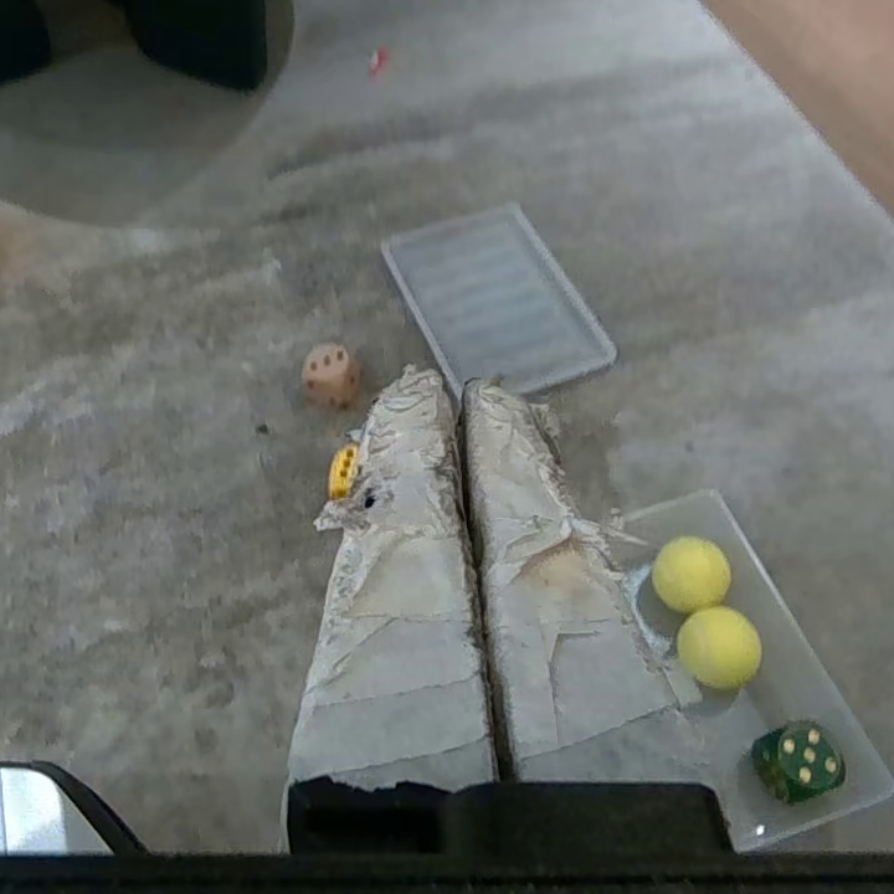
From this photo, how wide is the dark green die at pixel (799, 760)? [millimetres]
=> 62 millimetres
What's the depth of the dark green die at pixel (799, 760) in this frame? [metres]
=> 0.61 metres
